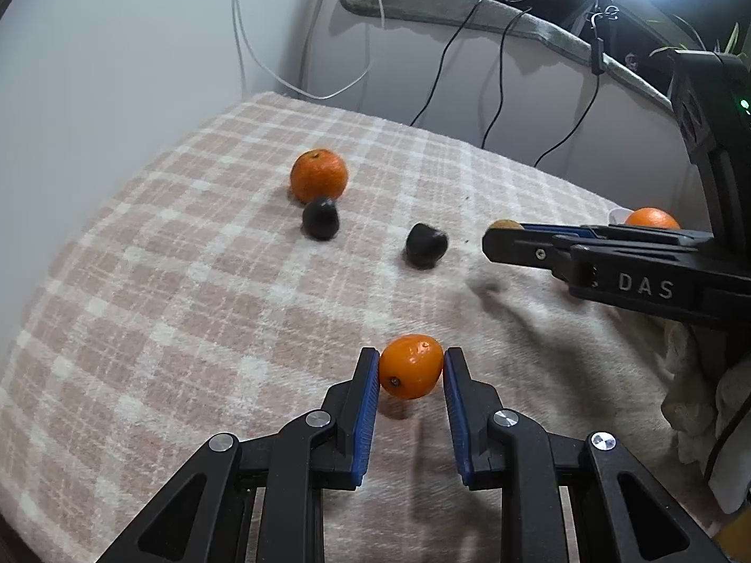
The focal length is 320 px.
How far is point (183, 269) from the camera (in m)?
0.141
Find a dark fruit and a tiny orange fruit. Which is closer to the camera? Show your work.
Dark fruit: pixel (319, 217), depth ≈ 17.5 cm
Tiny orange fruit: pixel (411, 360), depth ≈ 11.4 cm
Depths: 11.4 < 17.5
Closer to the camera: tiny orange fruit
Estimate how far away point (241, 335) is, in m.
0.129
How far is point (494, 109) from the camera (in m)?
0.485
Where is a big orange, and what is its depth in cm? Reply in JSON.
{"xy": [653, 217], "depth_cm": 22.0}
